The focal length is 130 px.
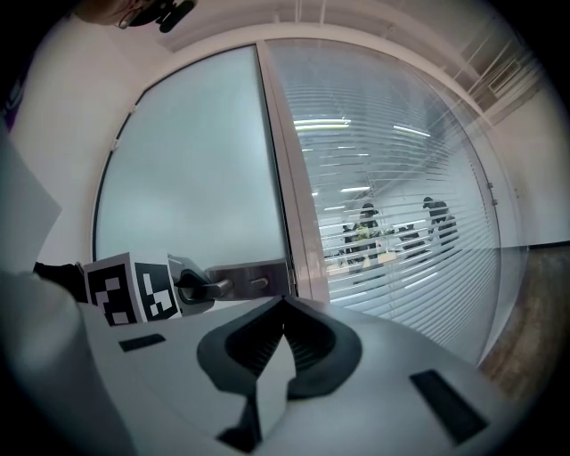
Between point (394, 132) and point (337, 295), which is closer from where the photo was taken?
point (337, 295)

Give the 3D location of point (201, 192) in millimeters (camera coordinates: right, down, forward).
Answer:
(-189, -82, 274)

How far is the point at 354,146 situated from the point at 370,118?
0.163m

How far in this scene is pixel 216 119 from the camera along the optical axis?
303 millimetres

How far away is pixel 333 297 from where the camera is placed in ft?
0.765

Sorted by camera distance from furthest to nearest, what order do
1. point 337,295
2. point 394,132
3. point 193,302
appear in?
1. point 394,132
2. point 337,295
3. point 193,302

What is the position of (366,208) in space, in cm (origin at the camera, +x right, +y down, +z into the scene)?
(17.6, -4.2, 26.0)

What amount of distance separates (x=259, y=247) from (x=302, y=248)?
0.271ft

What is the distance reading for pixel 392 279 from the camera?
0.791 ft

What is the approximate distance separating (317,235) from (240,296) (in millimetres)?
177

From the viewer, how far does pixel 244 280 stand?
22.8 centimetres

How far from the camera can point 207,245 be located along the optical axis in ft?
0.848

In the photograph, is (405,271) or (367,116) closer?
(405,271)

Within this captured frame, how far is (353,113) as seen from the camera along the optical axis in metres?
0.299

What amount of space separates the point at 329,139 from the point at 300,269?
30.2 cm

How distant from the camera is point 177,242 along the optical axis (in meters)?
0.259

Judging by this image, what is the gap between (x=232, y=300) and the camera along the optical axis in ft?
0.730

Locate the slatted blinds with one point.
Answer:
[401, 161]
